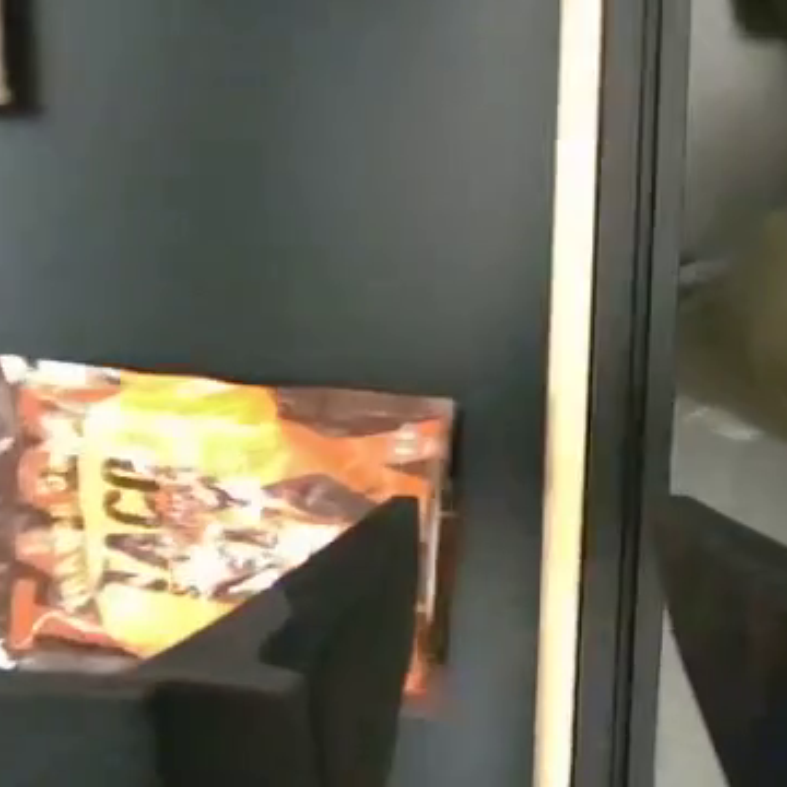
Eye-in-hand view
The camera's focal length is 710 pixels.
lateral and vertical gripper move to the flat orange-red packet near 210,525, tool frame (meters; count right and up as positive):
-0.07, -0.03
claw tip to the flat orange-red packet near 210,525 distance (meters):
0.09
